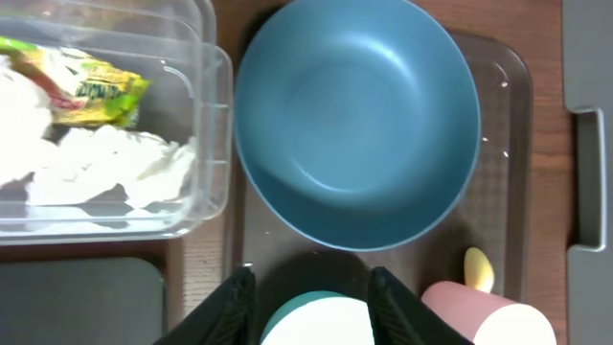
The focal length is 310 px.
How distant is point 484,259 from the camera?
310 millimetres

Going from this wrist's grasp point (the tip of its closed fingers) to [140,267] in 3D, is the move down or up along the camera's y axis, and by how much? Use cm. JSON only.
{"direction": "down", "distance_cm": 4.0}

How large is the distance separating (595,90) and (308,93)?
0.30m

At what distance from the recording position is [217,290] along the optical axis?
0.244ft

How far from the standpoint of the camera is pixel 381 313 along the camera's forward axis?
0.08 meters

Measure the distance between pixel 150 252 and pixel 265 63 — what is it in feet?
0.57

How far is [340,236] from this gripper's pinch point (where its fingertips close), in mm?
147

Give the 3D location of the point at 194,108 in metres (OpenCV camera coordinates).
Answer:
(-0.091, -0.052, 0.248)

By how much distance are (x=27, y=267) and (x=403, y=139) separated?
317 millimetres

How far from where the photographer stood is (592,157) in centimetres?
33.1

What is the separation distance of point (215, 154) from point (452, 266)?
0.25 metres

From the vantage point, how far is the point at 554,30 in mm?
349

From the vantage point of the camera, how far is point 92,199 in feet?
0.73

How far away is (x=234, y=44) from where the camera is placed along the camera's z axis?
26.0 centimetres

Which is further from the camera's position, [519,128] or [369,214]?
[519,128]

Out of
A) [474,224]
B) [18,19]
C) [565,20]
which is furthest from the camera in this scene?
[565,20]

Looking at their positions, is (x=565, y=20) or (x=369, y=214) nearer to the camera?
(x=369, y=214)

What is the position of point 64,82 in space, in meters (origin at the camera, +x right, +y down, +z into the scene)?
(-0.168, -0.062, 0.212)

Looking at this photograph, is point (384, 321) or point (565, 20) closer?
point (384, 321)

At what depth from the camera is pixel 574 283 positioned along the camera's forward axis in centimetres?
34.7

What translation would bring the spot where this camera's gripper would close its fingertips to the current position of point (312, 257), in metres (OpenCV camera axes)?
(0.004, 0.040, 0.180)

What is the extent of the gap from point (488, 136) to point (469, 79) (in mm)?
94

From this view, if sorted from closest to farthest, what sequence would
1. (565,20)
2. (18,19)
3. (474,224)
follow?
(18,19) → (474,224) → (565,20)

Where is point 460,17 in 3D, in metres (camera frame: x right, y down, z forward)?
(0.156, -0.161, 0.319)

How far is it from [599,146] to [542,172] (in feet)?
0.18

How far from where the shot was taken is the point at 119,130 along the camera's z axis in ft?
0.65

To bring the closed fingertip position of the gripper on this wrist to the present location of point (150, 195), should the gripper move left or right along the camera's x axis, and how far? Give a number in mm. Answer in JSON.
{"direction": "left", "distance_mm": 106}
